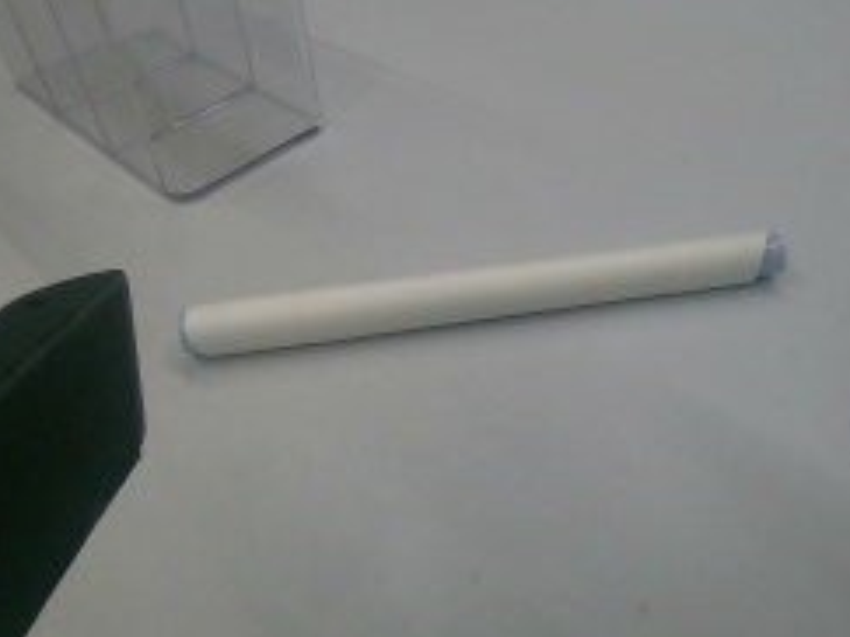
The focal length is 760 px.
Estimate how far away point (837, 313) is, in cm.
18.2
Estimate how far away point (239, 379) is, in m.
0.177
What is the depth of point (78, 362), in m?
0.073
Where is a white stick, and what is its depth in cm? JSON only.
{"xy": [480, 295], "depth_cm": 18.0}
